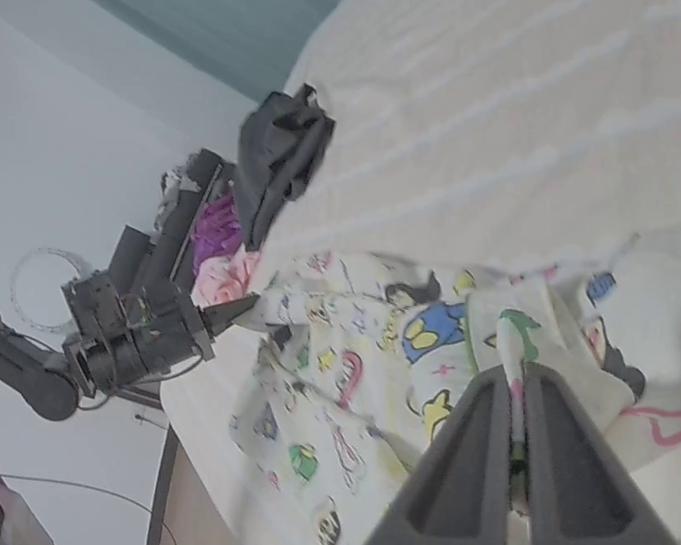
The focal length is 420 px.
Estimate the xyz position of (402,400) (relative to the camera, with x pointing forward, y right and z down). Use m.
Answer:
(0.285, 0.037, 0.084)

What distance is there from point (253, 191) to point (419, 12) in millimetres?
445

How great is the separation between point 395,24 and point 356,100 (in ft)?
0.59

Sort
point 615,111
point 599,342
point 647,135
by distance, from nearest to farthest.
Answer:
1. point 599,342
2. point 647,135
3. point 615,111

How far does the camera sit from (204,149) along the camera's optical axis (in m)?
2.83

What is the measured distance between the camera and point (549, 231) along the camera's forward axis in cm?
22.7

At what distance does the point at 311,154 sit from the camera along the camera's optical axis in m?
0.70

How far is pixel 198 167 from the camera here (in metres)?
2.82

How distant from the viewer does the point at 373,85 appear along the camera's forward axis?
61.2 centimetres

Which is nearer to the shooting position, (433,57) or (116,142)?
(433,57)

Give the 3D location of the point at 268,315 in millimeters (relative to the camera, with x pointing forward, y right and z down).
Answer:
(499, -79, 48)

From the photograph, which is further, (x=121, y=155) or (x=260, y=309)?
(x=121, y=155)

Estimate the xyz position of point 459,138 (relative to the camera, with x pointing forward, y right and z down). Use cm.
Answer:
(34.6, 9.9, -11.4)

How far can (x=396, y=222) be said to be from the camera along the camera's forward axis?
1.301 feet

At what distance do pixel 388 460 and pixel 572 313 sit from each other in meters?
0.16

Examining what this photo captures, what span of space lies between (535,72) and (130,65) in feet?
9.70

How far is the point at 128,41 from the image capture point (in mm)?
2520

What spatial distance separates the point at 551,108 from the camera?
0.823ft

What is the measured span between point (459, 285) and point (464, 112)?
18.1cm

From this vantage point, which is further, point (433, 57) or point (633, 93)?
point (433, 57)

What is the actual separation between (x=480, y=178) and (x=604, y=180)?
0.11m

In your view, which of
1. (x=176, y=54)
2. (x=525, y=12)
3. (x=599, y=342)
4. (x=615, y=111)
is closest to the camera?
(x=599, y=342)

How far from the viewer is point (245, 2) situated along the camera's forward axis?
1980 mm
